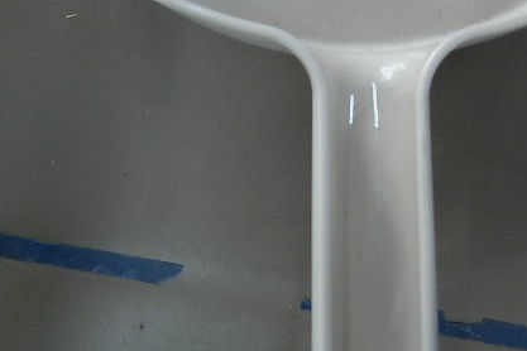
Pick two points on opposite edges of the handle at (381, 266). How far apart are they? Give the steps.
True size ≈ 3.2 cm
Endpoints: (314, 268), (434, 265)
Size in pixels = √((434 - 314)² + (268 - 265)²) = 120 px
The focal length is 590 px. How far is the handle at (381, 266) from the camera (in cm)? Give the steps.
Distance = focal length × true size / size in pixels = 590 × 3.2 / 120 = 15.7 cm
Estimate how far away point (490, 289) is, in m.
0.24
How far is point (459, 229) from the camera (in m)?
0.24
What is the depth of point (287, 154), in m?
0.24
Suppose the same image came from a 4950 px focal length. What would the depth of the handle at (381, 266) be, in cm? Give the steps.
Distance = focal length × true size / size in pixels = 4950 × 3.2 / 120 = 132.0 cm
